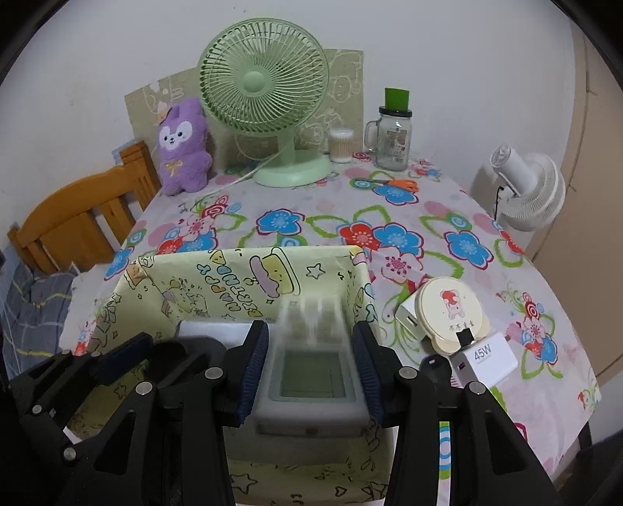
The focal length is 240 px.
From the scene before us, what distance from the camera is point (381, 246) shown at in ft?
1.004

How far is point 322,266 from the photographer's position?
16.7 cm

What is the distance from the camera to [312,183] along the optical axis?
0.446m

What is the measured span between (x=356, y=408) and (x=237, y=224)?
33.2 cm

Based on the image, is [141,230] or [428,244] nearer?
[428,244]

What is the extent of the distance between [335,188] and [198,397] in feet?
1.350

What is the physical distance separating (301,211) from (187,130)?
1.058 ft

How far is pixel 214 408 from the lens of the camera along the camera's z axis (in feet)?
0.201

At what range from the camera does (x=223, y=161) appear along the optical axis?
543 mm

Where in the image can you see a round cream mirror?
[449,307]

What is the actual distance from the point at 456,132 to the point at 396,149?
1.052ft

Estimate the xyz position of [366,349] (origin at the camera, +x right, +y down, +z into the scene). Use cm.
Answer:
(2.4, 3.4, 9.3)

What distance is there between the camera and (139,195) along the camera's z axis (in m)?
0.504

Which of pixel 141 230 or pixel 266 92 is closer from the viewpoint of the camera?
pixel 266 92

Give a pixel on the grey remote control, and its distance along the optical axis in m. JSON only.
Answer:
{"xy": [311, 366], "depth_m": 0.096}

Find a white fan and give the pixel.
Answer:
(525, 191)

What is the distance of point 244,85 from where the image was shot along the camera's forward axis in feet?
0.875

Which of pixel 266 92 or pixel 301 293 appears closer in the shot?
pixel 301 293

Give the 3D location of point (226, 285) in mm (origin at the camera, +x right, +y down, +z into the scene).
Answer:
(-66, 15, 183)

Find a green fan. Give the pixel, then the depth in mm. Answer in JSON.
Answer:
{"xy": [264, 85], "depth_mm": 271}

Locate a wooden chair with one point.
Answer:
(78, 217)

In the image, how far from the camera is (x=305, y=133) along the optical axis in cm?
52.8
